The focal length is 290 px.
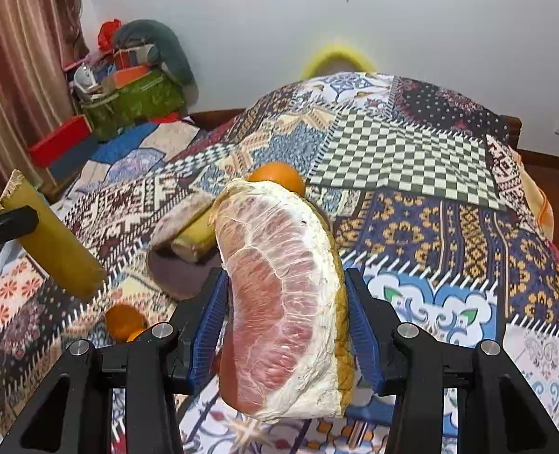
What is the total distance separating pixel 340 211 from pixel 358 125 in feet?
0.642

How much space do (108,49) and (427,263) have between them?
83.39 inches

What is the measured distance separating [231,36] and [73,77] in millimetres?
1120

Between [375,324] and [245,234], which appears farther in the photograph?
[245,234]

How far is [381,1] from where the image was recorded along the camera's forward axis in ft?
3.011

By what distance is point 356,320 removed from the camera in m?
0.093

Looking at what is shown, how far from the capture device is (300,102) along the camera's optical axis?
532 millimetres

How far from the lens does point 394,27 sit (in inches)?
38.93

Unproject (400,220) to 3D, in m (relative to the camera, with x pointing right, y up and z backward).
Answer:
(0.130, 0.006, -0.291)

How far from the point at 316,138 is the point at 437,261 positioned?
0.278 metres

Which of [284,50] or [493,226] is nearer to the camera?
[493,226]

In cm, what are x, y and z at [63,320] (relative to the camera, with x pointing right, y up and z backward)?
(-23.7, -10.8, -24.1)

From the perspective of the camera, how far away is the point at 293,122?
19.55 inches

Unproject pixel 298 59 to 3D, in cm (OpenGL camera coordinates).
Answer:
(9.7, 83.7, -127.4)

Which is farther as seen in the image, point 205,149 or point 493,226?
point 205,149

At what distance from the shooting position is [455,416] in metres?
0.143

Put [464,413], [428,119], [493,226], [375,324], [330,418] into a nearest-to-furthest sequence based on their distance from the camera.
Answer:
[464,413]
[375,324]
[330,418]
[493,226]
[428,119]

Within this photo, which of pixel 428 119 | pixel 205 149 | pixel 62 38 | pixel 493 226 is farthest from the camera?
pixel 62 38

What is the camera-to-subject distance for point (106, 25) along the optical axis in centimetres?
136.3

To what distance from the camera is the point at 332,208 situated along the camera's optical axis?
0.335 metres

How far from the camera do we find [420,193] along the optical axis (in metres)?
0.313

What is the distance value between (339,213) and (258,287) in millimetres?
229

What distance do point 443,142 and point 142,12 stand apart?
1.887 meters
